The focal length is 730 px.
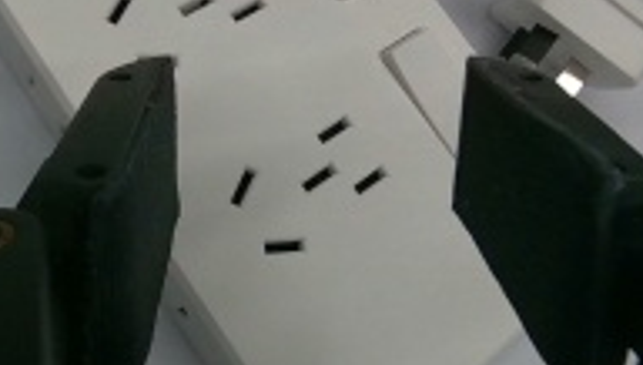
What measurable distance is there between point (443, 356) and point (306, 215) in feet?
0.125

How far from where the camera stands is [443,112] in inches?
6.32

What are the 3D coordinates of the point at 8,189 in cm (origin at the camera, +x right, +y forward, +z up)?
(-6.6, 15.0, -0.1)

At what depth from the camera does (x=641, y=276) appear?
0.264 feet

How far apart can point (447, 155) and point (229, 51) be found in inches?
2.03

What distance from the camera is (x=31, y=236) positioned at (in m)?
0.071

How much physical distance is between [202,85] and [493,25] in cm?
9.6

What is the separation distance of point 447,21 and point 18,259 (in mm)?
123

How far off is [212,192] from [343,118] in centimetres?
3.2

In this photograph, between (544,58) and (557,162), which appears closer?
(557,162)

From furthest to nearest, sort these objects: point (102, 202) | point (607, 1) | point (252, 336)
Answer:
1. point (607, 1)
2. point (252, 336)
3. point (102, 202)

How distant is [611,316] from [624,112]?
0.468ft

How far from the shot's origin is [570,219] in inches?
3.28

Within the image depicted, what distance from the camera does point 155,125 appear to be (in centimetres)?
9.1

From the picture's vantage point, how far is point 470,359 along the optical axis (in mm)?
149

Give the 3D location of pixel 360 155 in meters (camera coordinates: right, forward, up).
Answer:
(0.008, 0.152, 0.006)

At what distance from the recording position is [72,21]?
139mm

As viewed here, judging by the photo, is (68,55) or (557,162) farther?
(68,55)

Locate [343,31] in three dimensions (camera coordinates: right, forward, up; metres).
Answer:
(0.005, 0.158, 0.033)

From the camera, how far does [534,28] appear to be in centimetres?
18.1

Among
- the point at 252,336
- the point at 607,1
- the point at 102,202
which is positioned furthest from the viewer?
the point at 607,1

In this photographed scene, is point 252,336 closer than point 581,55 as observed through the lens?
Yes

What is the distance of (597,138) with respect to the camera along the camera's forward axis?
0.277 ft
